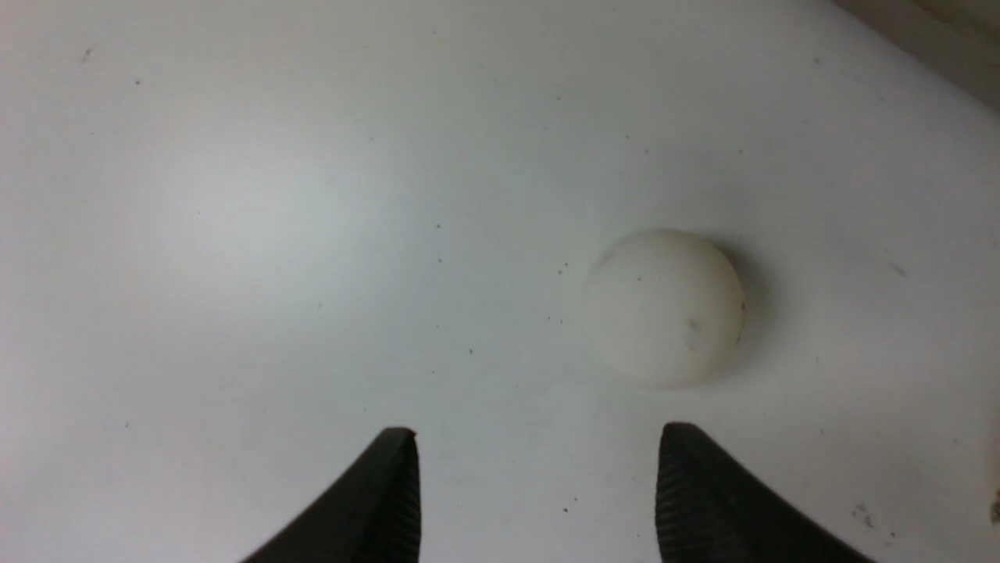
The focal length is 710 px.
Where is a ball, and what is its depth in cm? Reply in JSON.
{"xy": [665, 306], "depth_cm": 19.2}
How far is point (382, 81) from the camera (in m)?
0.20
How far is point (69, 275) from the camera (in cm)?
21.1
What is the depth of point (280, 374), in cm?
20.5
